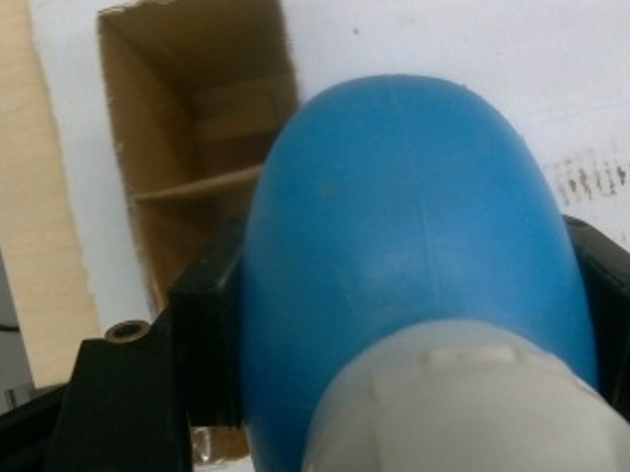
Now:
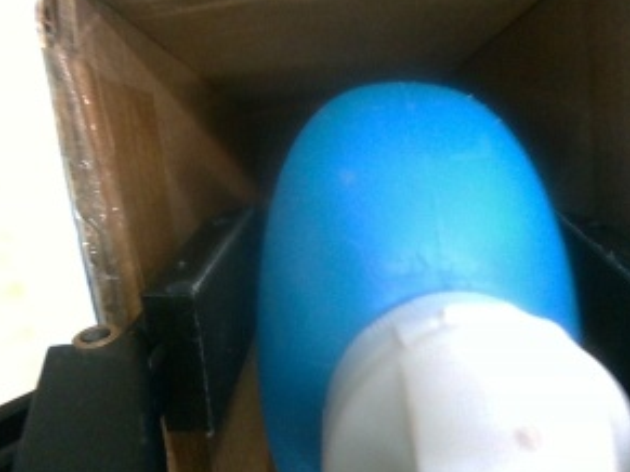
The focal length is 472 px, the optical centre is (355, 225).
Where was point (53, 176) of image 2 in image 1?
[110, 239]
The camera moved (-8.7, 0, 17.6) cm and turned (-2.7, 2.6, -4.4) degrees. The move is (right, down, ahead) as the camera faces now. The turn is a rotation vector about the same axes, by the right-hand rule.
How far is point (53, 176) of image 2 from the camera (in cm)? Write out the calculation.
Same point in image 1: (110, 239)
Lens distortion: small
Without the rotation = (110, 239) rotated by (2.7, -2.6, 4.4) degrees = (82, 197)
Parallax in x = 82 − 53 = 29 px
Pixels from centre = 82 − 355 = -273 px
Depth = (focal length × move right − pixels from centre × move ahead) / parallax = (472 × (-8.7) − (-273) × 17.6) / 29 = (-4106.4 − (-4804.8)) / 29 = 698.4 / 29 = 24.1 cm
